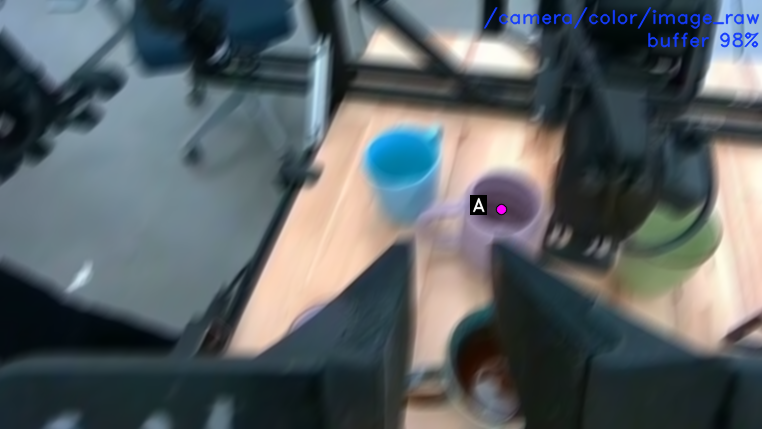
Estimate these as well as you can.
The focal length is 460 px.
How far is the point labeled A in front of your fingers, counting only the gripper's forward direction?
Something like 37.6 centimeters.
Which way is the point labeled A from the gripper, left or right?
Right, as far as I can tell.
